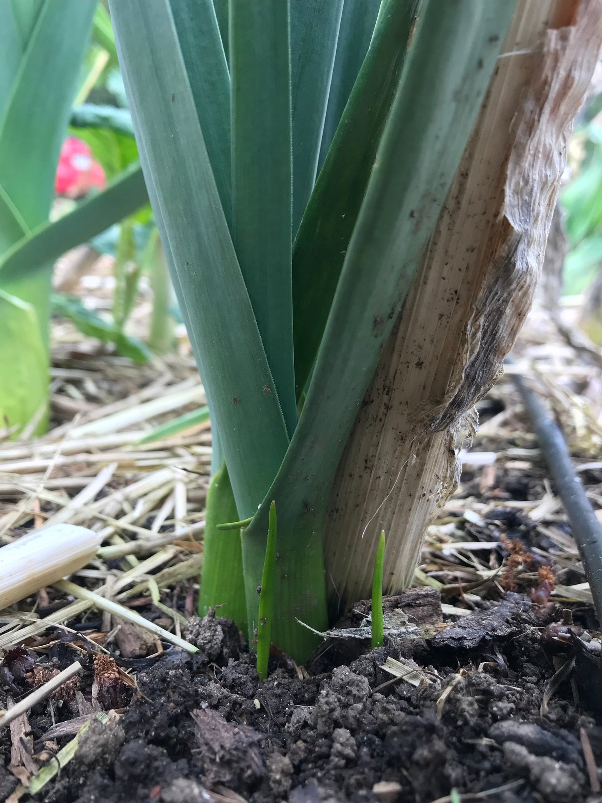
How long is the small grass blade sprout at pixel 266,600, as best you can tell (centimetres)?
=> 5.3 centimeters
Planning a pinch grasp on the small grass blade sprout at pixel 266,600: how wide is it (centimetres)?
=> 0.4 centimeters
